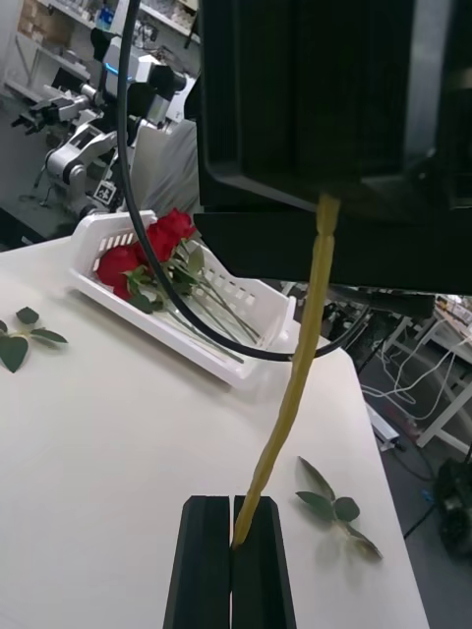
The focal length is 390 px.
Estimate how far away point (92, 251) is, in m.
0.640
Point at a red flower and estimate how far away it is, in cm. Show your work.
Location: (112, 267)
Edges: (107, 284), (129, 245)
Apparent size = sqrt((129 - 107)^2 + (284 - 245)^2) = 45 px
Real size ≈ 8.0 cm
Distance = focal length * real size / apparent size = 390 * 8.0 / 45 = 69.3 cm
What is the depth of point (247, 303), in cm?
81.2
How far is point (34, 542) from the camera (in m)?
0.295
